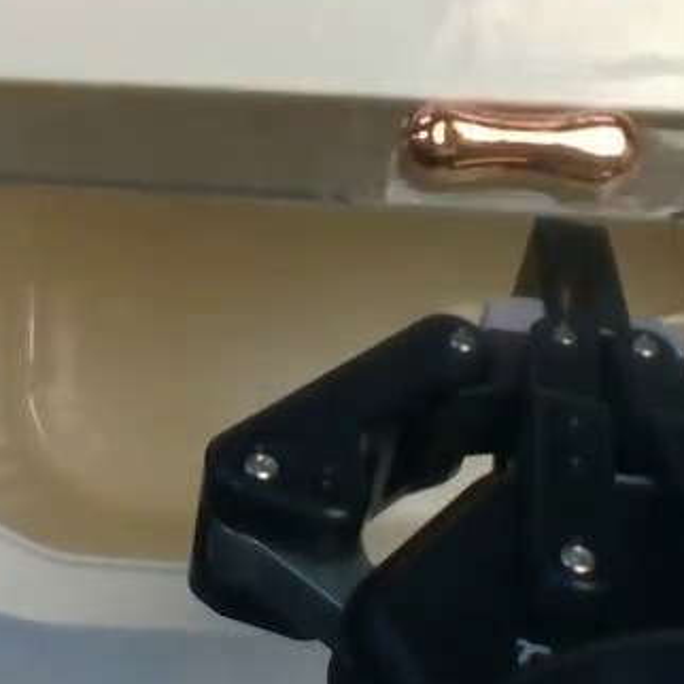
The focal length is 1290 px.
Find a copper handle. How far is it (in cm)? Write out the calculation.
Pixel: (455, 143)
Edges: (404, 143), (635, 147)
Apparent span = √((635 - 404)² + (147 - 143)²) = 231 px
True span ≈ 4.9 cm
Distance = focal length · true span / apparent span = 1290 · 4.9 / 231 = 27.4 cm
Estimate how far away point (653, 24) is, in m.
0.272
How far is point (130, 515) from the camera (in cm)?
51.1
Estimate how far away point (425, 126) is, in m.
0.267
